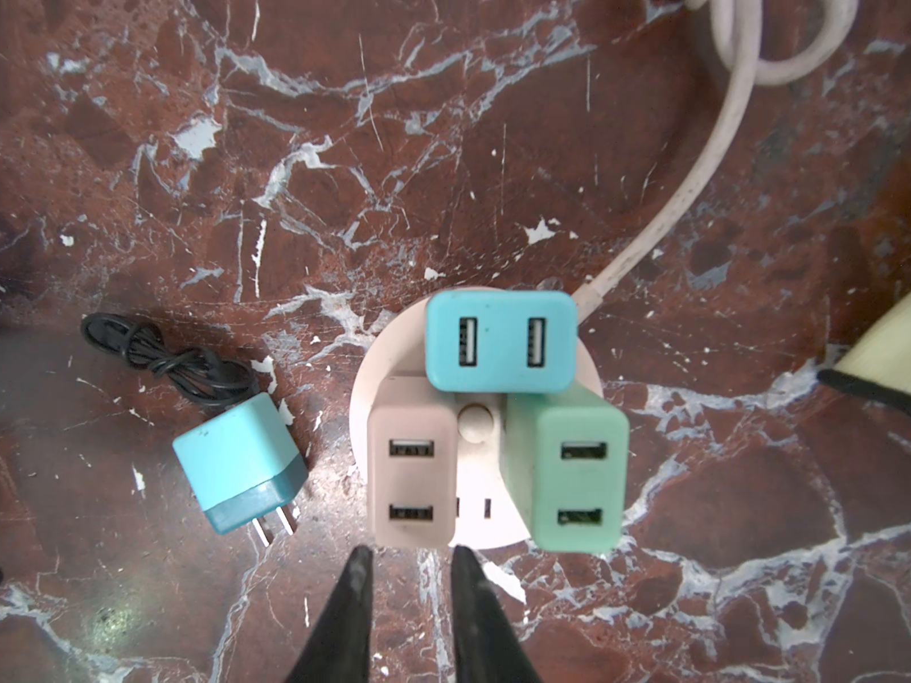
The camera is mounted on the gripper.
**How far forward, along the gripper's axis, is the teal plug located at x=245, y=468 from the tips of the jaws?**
2.4 in

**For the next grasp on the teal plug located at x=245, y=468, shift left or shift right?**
Left

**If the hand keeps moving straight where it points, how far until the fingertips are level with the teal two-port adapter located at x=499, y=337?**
1.2 in

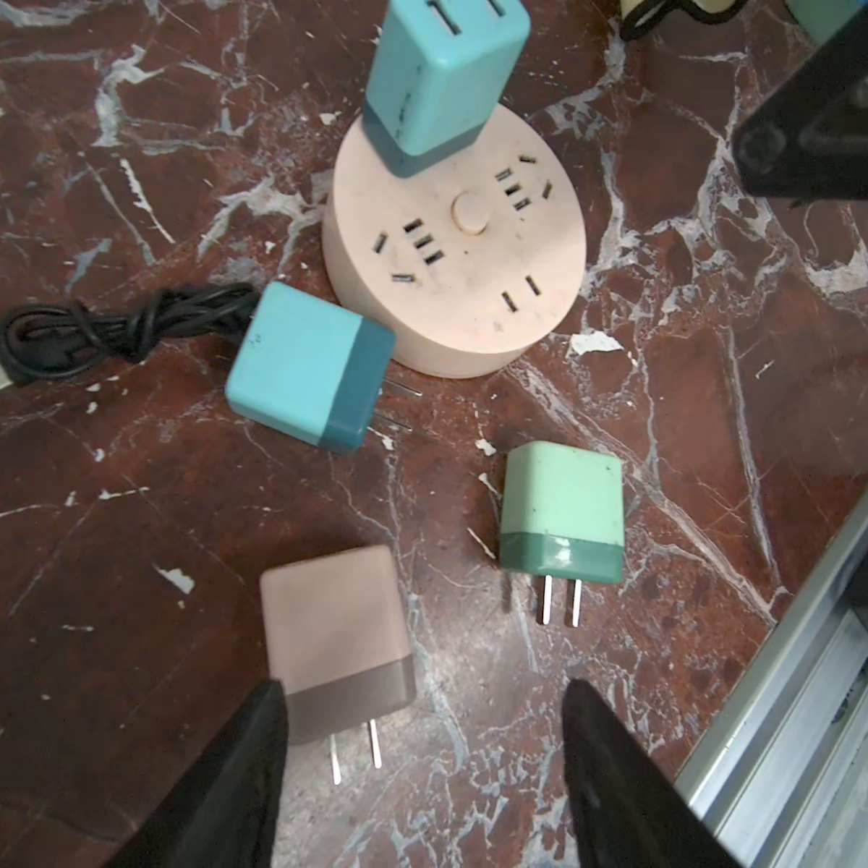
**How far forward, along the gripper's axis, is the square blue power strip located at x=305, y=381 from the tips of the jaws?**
3.2 in

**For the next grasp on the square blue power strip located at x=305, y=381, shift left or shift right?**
Left

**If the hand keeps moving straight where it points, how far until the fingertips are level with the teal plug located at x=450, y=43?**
4.0 in

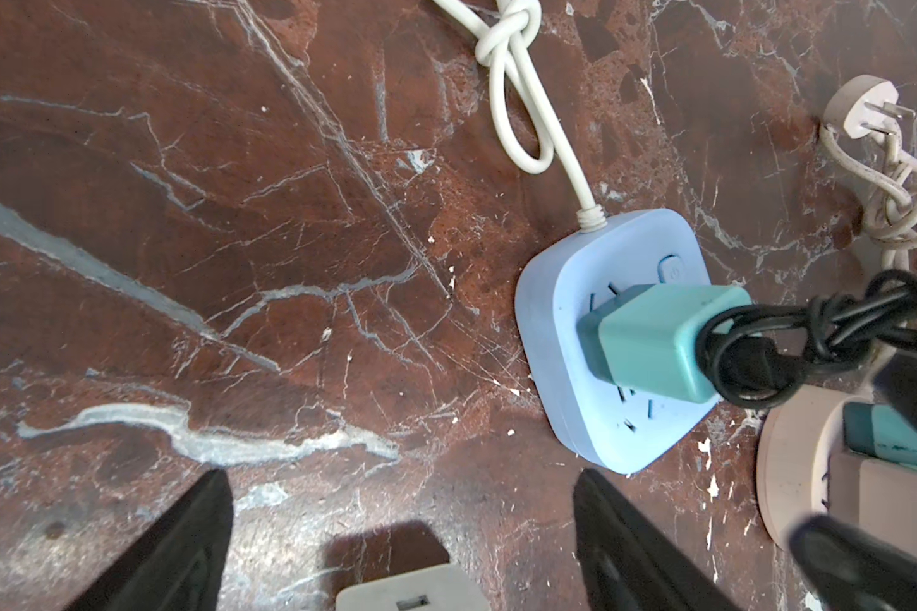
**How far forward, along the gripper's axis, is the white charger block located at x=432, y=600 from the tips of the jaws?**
1.0 in

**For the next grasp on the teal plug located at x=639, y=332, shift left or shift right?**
Right

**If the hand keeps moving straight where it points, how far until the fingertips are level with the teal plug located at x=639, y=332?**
2.3 in

